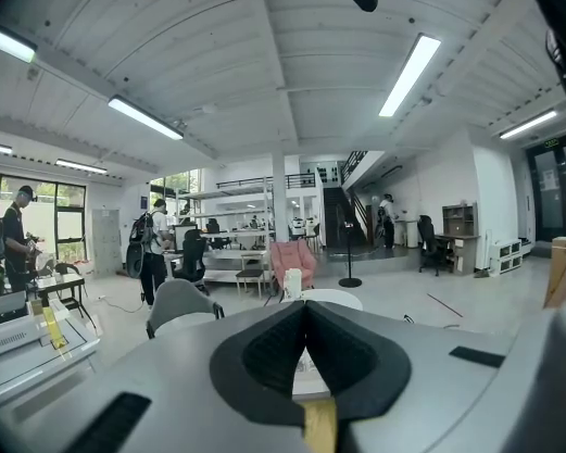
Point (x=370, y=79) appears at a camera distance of 1.411 meters.
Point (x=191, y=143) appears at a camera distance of 2.746 meters.
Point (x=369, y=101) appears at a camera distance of 1.814 meters.
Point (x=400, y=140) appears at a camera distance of 2.639 meters.
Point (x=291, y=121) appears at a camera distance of 2.237 meters.
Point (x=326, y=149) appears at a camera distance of 3.088 meters.
